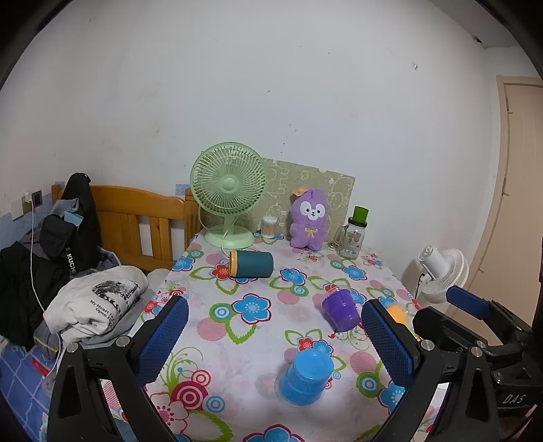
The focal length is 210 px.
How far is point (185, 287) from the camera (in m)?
0.446
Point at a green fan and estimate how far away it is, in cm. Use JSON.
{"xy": [229, 193], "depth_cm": 55.3}
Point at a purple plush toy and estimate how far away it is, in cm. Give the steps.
Pixel: (308, 219)
Endpoints: (306, 248), (311, 189)
Size in pixels = sqrt((311 - 306)**2 + (248 - 189)**2) = 59 px
True size ~ 21.8 cm
Distance = focal length * true size / size in pixels = 210 * 21.8 / 59 = 77.6 cm
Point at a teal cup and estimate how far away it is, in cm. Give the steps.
Pixel: (251, 263)
Endpoints: (228, 264), (273, 264)
Size in pixels = 273 - 228 = 45 px
True size ~ 11.5 cm
Distance = focal length * true size / size in pixels = 210 * 11.5 / 45 = 53.7 cm
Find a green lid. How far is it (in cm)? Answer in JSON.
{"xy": [360, 214], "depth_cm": 67.5}
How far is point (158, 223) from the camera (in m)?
0.760
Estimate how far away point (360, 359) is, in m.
0.321
